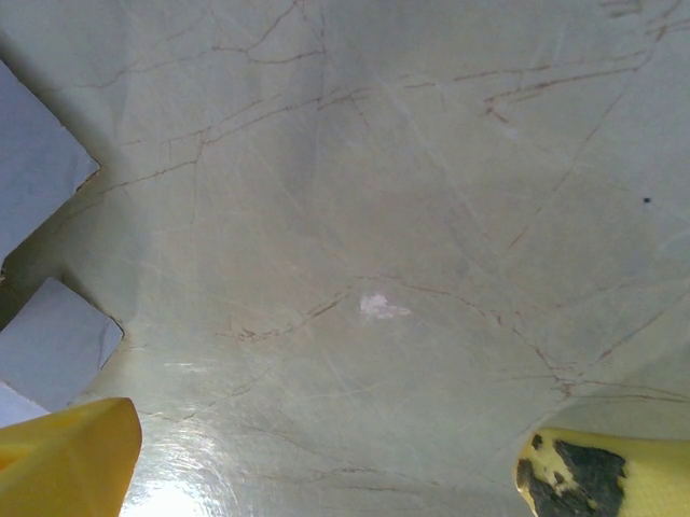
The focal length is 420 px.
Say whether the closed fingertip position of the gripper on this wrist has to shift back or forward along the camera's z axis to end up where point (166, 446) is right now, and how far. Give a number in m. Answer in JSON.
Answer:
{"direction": "forward", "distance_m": 0.019}

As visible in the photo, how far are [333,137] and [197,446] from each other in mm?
87

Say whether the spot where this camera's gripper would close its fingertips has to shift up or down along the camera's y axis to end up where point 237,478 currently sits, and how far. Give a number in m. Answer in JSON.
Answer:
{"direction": "down", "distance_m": 0.021}

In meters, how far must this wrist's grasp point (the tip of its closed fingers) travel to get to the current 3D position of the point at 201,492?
0.055

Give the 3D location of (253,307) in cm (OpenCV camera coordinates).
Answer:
(-1.7, 0.9, 8.1)

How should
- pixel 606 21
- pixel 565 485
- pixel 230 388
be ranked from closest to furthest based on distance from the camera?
1. pixel 606 21
2. pixel 565 485
3. pixel 230 388

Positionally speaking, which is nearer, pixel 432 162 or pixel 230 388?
pixel 432 162

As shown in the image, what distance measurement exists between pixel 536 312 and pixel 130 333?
0.085 m

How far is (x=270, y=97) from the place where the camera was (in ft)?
0.206

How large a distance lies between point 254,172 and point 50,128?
4.2 cm

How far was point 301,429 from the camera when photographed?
0.300 ft

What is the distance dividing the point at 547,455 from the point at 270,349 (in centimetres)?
5.3

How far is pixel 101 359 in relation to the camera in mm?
103

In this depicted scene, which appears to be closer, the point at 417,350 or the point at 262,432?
the point at 417,350

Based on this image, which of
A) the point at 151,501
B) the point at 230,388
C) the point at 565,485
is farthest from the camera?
the point at 151,501

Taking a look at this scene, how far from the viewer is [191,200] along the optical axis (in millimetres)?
76

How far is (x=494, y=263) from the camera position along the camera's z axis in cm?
6.2

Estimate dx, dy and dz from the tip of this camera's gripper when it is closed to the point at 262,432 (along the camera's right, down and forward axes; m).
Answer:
(-0.019, 0.004, 0.003)

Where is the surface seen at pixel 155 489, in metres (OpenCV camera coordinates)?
(-0.054, 0.068, 0.124)

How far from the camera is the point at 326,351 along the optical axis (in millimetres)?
80

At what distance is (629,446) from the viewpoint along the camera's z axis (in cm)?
7.0

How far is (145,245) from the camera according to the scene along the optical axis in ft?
0.276

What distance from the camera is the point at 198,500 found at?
0.387 feet

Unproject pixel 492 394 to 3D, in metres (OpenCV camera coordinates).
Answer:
(0.026, 0.023, 0.072)

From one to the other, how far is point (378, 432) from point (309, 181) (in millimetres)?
52

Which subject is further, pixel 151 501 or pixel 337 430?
pixel 151 501

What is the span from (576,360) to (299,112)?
0.185ft
